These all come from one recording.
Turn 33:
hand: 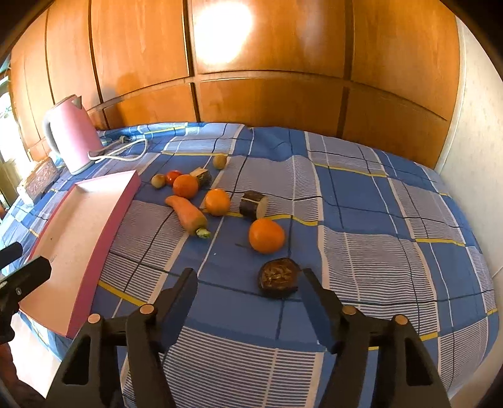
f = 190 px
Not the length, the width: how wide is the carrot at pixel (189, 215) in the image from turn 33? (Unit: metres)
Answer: 0.031 m.
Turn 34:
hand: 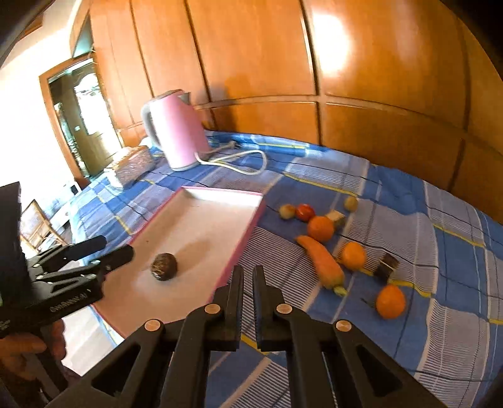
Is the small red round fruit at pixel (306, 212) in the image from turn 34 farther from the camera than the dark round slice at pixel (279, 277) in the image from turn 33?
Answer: Yes.
